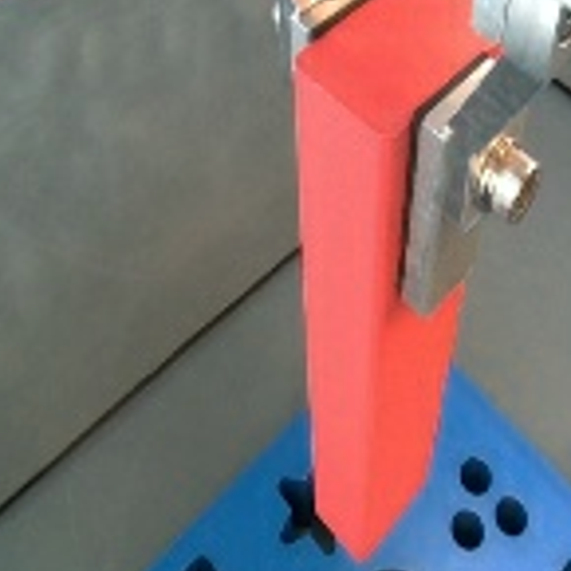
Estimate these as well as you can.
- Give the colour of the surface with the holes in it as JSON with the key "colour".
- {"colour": "blue"}
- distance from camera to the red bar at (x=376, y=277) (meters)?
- About 0.138 m
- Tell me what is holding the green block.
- The block is red, not green, and it is held between the metal jaws of a gripper.
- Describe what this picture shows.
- A gripper with metal jaws holds a long red block upright over a blue surface with cut-out holes, with grey surfaces around it.
